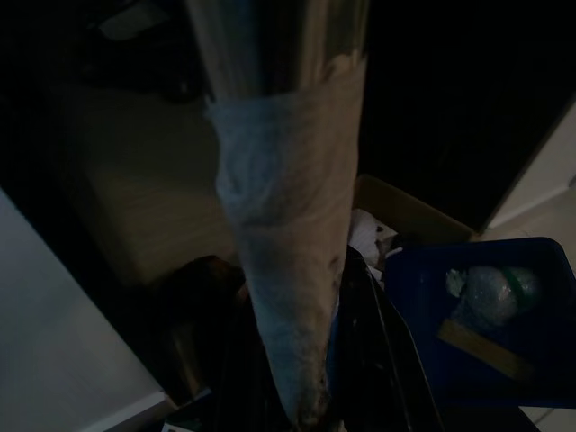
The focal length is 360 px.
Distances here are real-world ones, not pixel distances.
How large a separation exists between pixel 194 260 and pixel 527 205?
0.791 meters

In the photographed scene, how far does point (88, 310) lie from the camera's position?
0.380 m

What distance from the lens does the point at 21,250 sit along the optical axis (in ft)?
0.949

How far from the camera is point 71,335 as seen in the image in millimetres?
393

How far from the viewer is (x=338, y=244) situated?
6.0 cm

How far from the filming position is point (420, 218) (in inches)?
31.27

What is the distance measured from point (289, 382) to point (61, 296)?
363mm

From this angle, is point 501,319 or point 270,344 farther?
point 501,319

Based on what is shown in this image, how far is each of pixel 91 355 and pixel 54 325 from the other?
0.088 metres

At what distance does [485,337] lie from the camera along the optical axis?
0.612 metres

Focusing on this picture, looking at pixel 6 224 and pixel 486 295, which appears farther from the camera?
pixel 486 295

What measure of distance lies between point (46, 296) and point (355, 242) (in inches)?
21.52

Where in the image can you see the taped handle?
(288, 271)

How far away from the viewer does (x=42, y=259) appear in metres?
0.306

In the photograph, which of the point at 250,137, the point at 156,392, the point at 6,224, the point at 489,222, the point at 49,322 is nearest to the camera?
the point at 250,137

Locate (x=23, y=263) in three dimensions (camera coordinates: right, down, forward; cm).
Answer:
(-22.2, 3.7, 29.9)

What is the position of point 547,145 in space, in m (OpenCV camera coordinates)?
(0.482, -0.139, 0.667)

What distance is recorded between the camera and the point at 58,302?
351 millimetres
